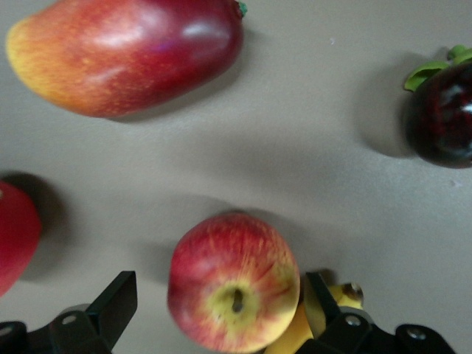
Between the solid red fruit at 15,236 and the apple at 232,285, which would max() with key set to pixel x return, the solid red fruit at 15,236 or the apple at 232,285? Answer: the apple
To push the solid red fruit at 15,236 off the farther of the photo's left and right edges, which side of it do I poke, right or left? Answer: left
